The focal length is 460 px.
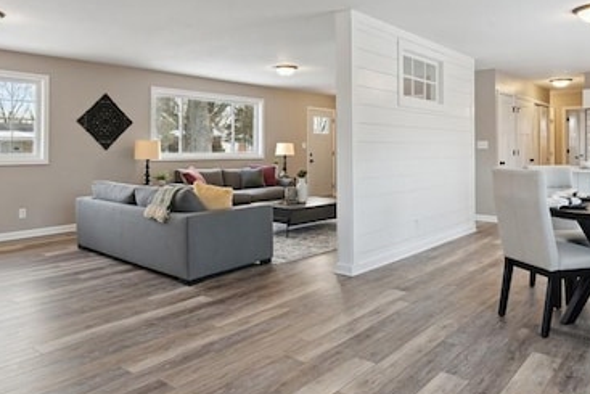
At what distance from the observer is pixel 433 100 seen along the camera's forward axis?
18.4 ft

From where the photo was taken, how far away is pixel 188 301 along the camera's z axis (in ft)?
12.2

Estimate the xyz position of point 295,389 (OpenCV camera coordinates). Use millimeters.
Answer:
(3, 921, 2372)

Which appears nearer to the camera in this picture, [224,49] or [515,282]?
[515,282]

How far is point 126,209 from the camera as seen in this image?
4.76 meters

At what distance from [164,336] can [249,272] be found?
153 cm

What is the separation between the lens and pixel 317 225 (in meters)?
6.92

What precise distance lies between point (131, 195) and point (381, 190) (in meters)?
2.61

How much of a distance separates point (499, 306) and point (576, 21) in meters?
2.99

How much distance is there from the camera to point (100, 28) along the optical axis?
4720mm

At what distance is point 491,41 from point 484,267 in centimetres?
263

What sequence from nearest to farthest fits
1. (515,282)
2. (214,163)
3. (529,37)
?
(515,282) → (529,37) → (214,163)

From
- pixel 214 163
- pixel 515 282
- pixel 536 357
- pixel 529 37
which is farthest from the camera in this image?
pixel 214 163

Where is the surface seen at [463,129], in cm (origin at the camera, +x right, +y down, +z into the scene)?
(234, -95, 627)

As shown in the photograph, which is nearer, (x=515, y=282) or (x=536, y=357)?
(x=536, y=357)

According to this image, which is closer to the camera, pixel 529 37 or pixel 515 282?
pixel 515 282

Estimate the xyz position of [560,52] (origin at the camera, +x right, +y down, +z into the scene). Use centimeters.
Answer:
(347, -190, 579)

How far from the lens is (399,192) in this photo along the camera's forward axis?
16.3 feet

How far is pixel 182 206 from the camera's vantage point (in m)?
4.29

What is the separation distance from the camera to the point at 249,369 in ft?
8.52

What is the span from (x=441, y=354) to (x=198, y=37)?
13.6 ft

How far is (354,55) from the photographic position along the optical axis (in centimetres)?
419

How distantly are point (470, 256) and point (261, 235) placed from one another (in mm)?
2271
